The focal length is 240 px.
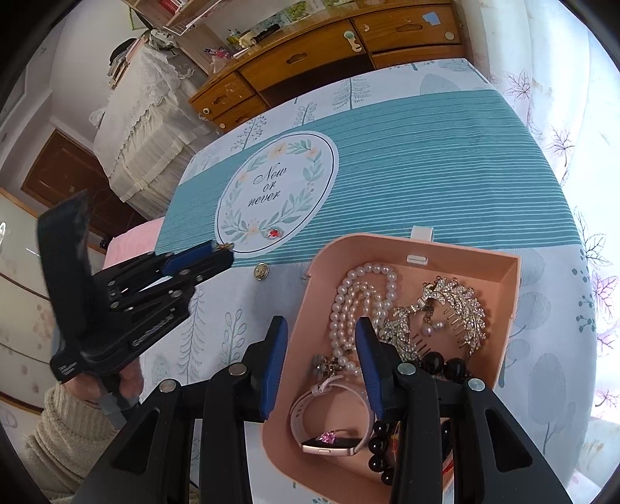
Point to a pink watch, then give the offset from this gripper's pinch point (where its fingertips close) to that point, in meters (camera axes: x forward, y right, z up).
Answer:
(329, 427), offset (0.027, 0.007, -0.090)

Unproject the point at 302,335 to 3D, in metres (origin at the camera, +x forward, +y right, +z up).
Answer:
(0.159, -0.012, -0.047)

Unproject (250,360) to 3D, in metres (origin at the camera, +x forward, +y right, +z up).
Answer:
(0.086, -0.027, -0.037)

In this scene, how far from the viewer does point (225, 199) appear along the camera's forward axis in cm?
34.5

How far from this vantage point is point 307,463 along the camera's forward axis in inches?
5.27

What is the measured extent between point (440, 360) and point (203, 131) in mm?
1403

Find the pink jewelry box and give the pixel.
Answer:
(508, 287)

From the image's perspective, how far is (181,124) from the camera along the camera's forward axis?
36.46 inches

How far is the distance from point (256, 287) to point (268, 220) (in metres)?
0.082

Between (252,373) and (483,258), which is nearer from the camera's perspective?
(252,373)

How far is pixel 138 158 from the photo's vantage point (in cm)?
110.0

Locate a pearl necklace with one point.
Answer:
(362,295)

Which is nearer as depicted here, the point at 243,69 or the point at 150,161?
the point at 243,69

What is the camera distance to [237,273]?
26.9cm

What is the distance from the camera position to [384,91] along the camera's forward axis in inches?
10.65

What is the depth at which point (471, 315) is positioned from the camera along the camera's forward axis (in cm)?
13.2

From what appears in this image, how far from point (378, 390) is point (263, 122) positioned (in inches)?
18.72

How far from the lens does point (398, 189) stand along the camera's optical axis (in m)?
0.207

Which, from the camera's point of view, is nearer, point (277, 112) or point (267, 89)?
point (277, 112)

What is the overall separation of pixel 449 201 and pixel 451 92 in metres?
0.189
